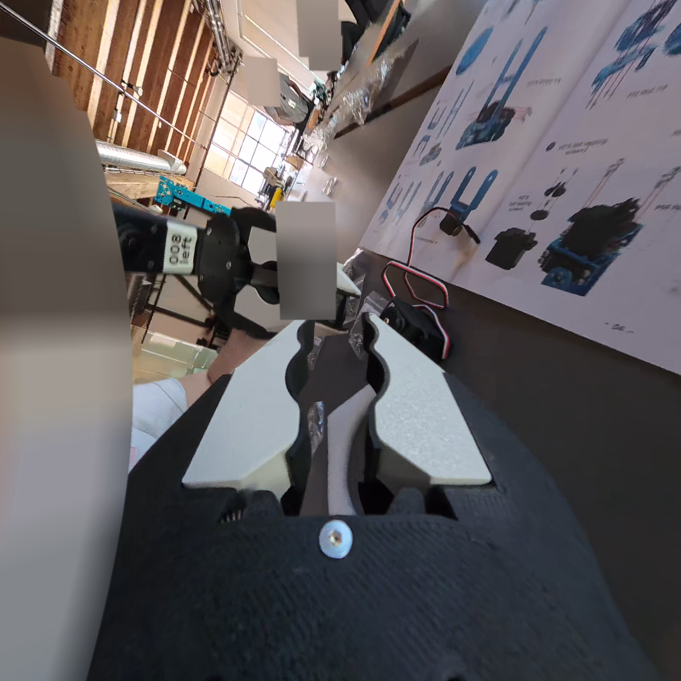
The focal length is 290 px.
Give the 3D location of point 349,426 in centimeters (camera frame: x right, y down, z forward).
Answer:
(0.8, 7.3, 24.3)

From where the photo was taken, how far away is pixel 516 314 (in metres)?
0.160

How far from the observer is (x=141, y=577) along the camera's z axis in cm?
4.8

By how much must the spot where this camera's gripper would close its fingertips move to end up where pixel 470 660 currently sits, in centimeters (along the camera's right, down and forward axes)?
(1.9, 5.6, -11.5)

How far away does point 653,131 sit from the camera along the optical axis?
0.131 meters

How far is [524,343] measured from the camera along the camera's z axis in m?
0.150

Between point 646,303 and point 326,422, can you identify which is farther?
point 326,422

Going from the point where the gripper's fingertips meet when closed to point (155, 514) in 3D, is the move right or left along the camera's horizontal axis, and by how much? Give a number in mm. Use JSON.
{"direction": "left", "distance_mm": 36}

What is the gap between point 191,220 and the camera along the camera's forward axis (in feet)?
7.770

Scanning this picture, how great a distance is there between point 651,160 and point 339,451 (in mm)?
251

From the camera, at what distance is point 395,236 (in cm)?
29.6

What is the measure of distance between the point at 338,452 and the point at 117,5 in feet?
17.906

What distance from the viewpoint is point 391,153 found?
40.4 cm

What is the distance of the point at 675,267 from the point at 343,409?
8.42 inches

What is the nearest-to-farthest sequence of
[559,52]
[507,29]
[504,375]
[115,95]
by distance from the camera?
[504,375], [559,52], [507,29], [115,95]

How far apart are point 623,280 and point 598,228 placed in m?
0.032

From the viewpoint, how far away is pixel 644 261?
0.119 meters

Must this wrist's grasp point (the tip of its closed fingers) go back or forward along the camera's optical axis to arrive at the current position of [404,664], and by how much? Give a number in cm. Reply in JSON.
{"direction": "back", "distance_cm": 11.5}

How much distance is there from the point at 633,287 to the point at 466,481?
0.400 ft

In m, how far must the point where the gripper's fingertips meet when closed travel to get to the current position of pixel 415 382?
0.073

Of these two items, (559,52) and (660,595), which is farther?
(559,52)

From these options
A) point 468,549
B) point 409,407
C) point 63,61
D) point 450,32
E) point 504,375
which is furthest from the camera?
point 63,61

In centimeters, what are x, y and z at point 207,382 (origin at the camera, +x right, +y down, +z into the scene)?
(-21.7, 6.9, 46.7)

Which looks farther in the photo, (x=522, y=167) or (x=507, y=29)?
(x=507, y=29)

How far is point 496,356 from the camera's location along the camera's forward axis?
0.530ft

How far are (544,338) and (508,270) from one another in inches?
1.98

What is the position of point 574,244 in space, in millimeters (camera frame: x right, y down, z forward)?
(118, -49, 145)
